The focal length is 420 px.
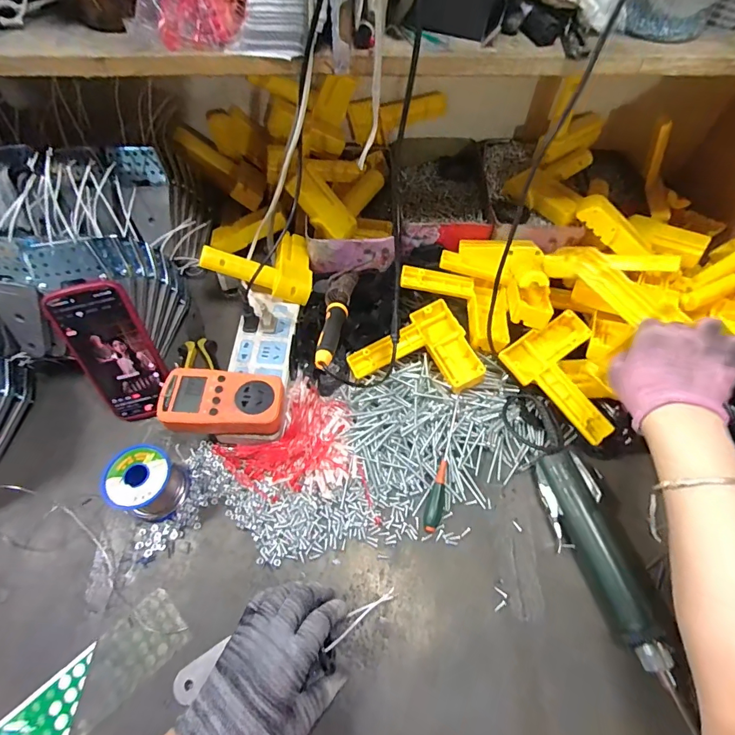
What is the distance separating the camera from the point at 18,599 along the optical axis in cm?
43.0

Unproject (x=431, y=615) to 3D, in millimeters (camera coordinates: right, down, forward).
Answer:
(64, 249, 418)

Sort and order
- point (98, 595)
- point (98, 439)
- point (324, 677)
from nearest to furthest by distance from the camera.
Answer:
point (324, 677), point (98, 595), point (98, 439)

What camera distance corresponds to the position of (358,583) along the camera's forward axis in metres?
0.430

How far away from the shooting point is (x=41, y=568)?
1.449ft

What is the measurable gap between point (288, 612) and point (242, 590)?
0.301 ft

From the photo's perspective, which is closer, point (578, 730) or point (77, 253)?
point (578, 730)

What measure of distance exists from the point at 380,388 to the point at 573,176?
1.525ft

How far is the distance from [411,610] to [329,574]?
9.0 centimetres

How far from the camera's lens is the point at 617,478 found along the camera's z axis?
0.485m

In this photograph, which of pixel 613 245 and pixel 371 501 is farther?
pixel 613 245

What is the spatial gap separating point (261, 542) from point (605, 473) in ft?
1.320

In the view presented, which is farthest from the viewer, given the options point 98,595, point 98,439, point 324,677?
point 98,439

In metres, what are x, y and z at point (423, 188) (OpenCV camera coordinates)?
(0.093, -0.295, 0.687)

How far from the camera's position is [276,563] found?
438mm

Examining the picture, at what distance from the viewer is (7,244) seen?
424 millimetres

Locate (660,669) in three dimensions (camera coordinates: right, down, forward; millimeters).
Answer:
(262, 271, 372)

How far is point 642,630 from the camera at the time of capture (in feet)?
1.246

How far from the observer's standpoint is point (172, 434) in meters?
0.506

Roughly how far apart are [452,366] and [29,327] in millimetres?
496

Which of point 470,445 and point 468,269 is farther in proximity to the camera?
point 468,269

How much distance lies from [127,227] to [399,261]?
0.360 metres

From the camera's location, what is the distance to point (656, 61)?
381mm
